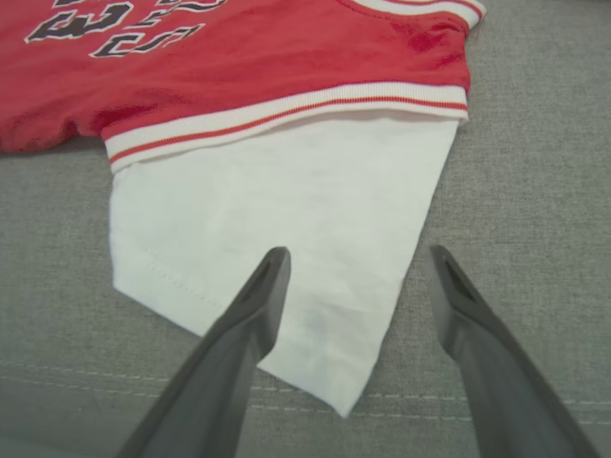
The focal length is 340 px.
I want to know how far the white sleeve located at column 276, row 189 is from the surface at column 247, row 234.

22 mm

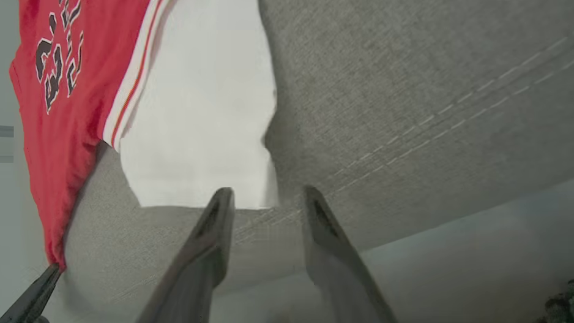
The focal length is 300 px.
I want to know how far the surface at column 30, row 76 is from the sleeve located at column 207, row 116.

312 mm

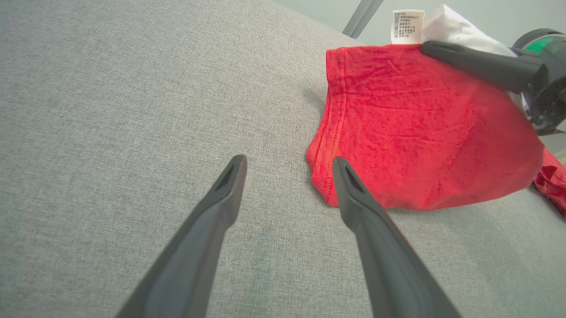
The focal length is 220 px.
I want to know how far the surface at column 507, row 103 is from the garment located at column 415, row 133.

65 mm

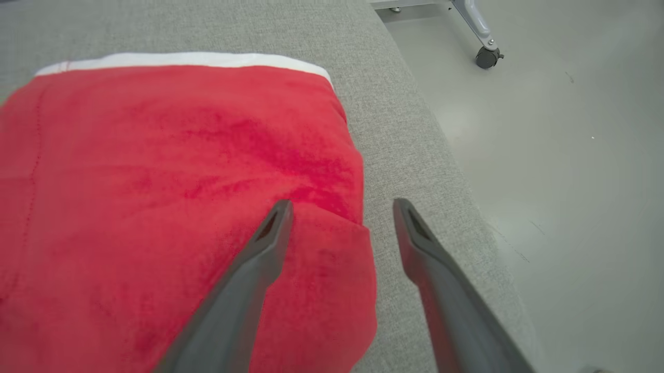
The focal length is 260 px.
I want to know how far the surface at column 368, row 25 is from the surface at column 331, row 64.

58 mm

